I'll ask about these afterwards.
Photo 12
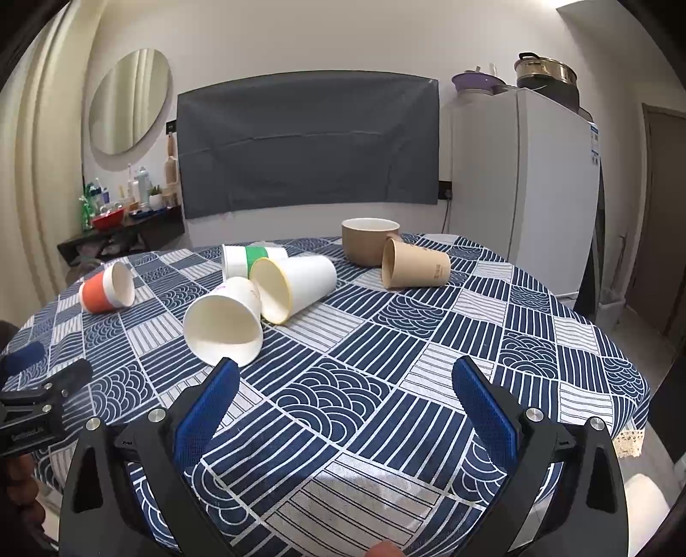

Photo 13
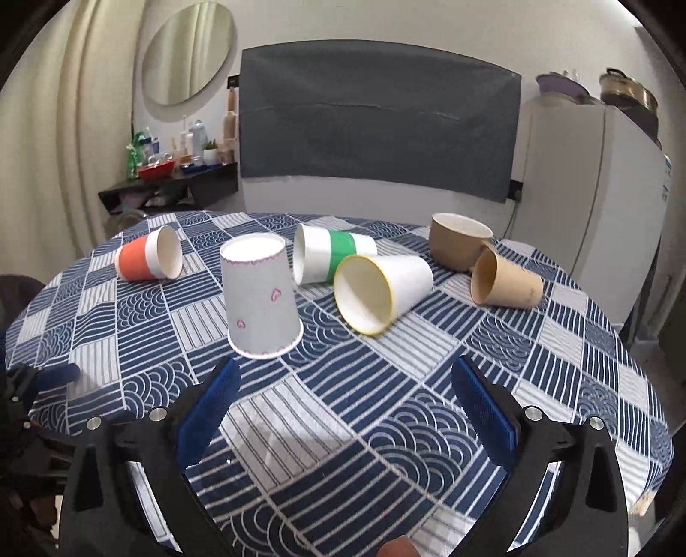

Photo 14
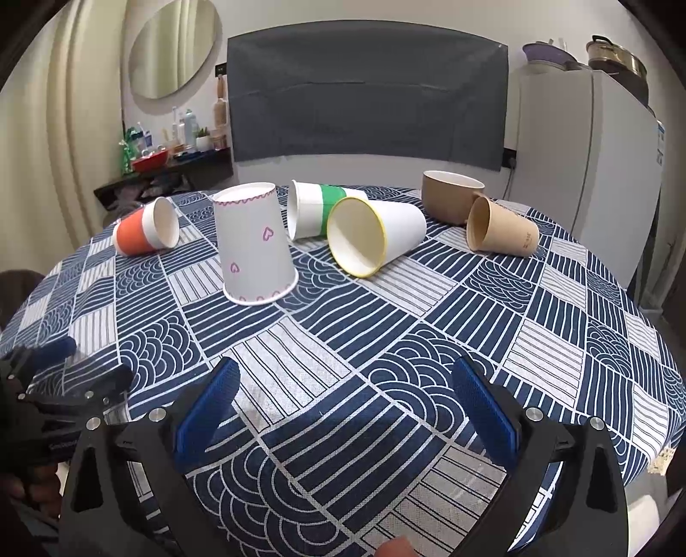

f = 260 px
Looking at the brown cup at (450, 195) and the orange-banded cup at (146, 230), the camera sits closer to the orange-banded cup.
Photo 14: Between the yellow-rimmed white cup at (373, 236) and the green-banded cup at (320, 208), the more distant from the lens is the green-banded cup.
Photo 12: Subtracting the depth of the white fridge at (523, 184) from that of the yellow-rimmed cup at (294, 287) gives -349 mm.
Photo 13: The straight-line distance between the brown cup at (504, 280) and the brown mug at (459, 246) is 96 mm.
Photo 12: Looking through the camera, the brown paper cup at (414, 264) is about 342 mm away.
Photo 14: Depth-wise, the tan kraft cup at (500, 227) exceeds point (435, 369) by 99 mm.
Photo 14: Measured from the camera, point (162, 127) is 888 mm away.
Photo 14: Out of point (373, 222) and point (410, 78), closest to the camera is point (373, 222).
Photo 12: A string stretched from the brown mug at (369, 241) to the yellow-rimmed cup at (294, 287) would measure 185 mm.
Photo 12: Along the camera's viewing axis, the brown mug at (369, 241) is 413 mm out.
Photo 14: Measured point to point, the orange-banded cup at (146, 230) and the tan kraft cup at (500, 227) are 440 mm apart.
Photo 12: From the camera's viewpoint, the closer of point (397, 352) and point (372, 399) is point (372, 399).
